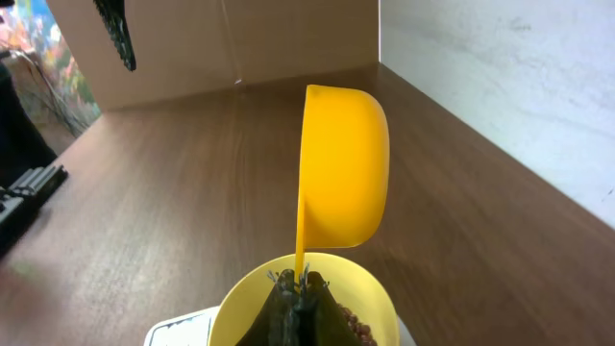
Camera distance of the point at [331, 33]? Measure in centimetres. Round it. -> Close to 86 cm.
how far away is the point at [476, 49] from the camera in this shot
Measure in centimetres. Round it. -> That's 50 cm.
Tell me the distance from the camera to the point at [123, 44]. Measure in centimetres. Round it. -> Estimated at 21 cm.
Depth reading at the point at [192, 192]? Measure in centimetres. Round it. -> Somewhere near 48 cm.
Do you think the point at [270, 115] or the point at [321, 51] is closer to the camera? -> Closer: the point at [270, 115]
